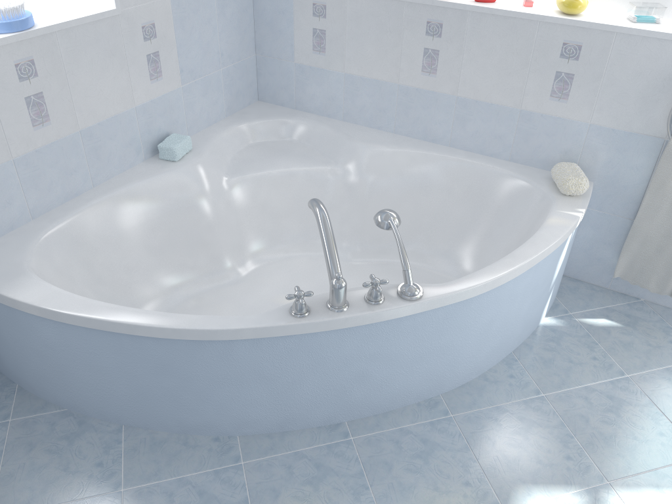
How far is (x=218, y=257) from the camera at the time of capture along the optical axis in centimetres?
232

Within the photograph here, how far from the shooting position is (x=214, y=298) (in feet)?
7.39

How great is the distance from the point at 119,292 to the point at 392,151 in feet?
3.93

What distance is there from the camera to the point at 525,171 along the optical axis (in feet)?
7.43

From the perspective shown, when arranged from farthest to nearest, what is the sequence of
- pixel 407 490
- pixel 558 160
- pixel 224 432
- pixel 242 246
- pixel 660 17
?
pixel 242 246
pixel 558 160
pixel 660 17
pixel 224 432
pixel 407 490

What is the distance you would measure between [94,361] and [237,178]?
3.21ft

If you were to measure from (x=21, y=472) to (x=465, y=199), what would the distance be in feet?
5.90

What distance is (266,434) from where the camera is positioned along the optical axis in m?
1.77

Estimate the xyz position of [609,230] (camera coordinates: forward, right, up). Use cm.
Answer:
(227, 107, 9)

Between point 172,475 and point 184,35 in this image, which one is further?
point 184,35

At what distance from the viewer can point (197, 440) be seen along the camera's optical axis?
1.75 metres

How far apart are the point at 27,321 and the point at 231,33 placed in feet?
4.84

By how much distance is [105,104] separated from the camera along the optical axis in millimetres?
2010

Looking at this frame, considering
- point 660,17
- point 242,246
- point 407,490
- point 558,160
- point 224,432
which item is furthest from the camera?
point 242,246

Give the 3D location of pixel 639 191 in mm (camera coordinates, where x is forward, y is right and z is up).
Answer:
(2145, 1119, 224)

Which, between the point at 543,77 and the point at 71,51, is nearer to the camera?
the point at 71,51

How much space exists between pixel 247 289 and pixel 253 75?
3.46 feet

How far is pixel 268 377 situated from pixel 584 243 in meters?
1.45

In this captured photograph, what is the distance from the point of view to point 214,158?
2.37 metres

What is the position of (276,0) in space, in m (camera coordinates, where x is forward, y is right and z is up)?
(2.48, -0.25, 1.07)

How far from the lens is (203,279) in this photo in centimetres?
230

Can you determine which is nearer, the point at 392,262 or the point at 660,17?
the point at 660,17

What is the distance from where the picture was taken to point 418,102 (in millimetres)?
2397
